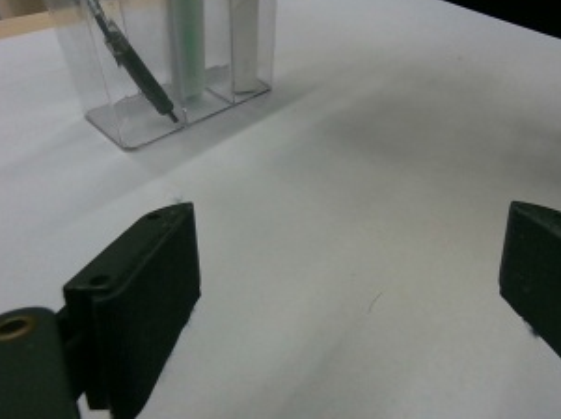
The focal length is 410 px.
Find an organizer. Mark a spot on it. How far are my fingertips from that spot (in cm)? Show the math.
Where the fingertips would meet: pixel (353, 222), depth ≈ 11.4 cm
Organizer: pixel (166, 34), depth ≈ 22.5 cm
Forward = object depth − fingertip depth = 22.5 − 11.4 = 11.1 cm
Right of the fingertips ≈ -9.4 cm
Down from the fingertips ≈ -9.8 cm
Distance = √(forward² + right² + down²) = √(11.1² + (-9.4)² + (-9.8)²) = 17.5 cm
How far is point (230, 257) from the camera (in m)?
0.199
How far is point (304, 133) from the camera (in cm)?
28.5
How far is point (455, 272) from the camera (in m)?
0.208
